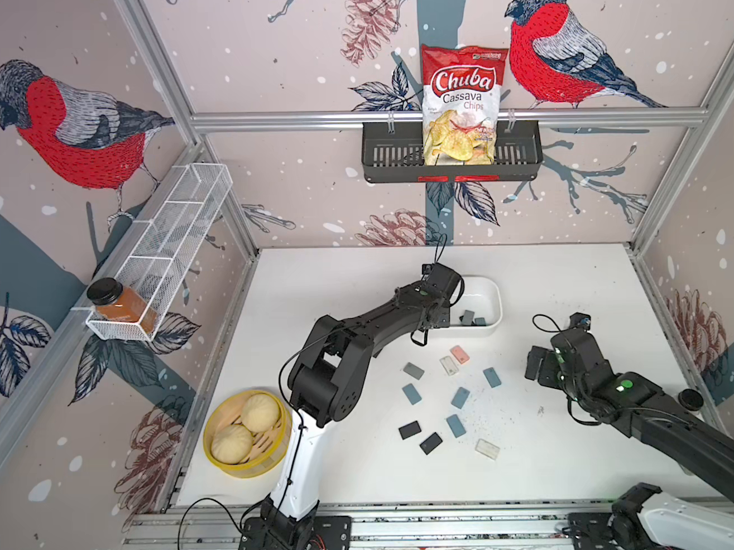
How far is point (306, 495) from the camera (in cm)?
63.4
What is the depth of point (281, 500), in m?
0.633
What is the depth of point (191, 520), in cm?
78.0
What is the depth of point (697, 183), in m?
1.015
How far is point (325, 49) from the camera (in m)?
0.872
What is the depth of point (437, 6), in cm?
81.3
